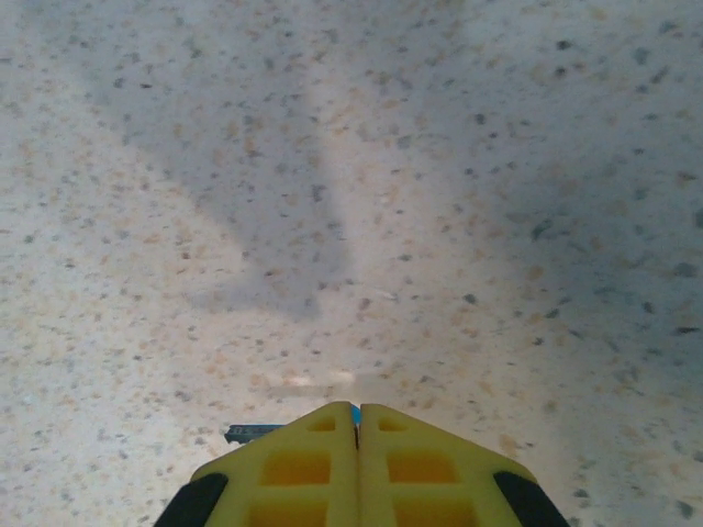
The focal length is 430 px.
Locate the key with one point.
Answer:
[250, 434]

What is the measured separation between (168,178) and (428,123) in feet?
0.264

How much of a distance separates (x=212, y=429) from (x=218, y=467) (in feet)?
0.231

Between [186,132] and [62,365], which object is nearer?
[186,132]

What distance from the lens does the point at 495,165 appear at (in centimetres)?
9.4

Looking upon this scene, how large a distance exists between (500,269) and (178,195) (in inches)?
3.74

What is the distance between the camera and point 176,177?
130 mm

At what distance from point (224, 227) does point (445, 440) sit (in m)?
0.084

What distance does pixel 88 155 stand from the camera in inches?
5.67

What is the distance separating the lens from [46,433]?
0.534 feet

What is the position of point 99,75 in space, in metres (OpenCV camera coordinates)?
(-0.083, -0.063, 0.140)

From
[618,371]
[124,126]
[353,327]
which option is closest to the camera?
[618,371]

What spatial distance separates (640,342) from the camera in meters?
0.086

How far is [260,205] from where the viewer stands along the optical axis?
0.389 ft

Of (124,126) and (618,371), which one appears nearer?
(618,371)

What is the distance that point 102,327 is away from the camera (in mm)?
147

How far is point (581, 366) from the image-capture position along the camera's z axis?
0.090 meters

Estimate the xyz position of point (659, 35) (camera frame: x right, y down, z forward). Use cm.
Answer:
(5.9, -4.4, 8.1)
